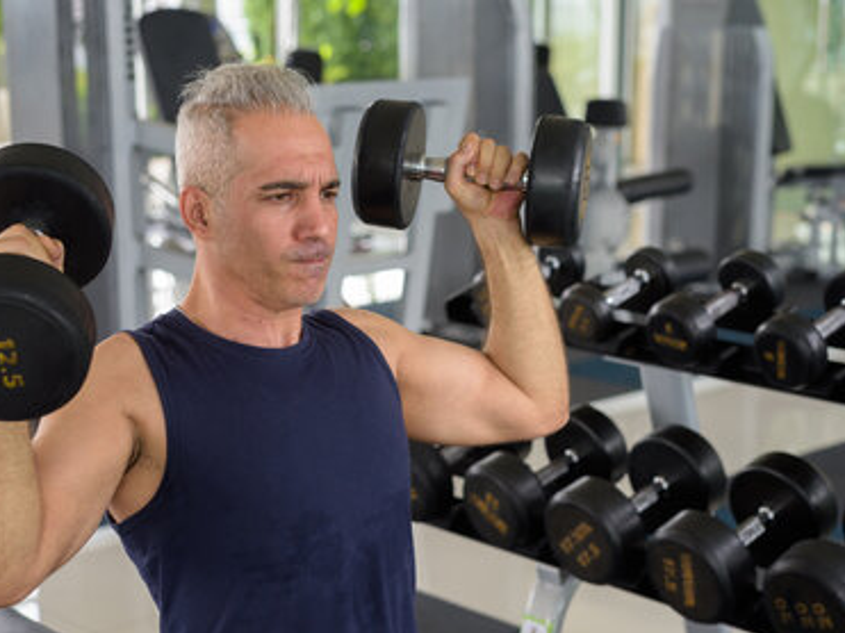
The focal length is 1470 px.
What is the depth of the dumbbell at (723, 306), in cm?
237.2
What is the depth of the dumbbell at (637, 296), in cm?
249.8
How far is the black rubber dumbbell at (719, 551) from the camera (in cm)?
209.0
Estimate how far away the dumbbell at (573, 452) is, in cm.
233.2
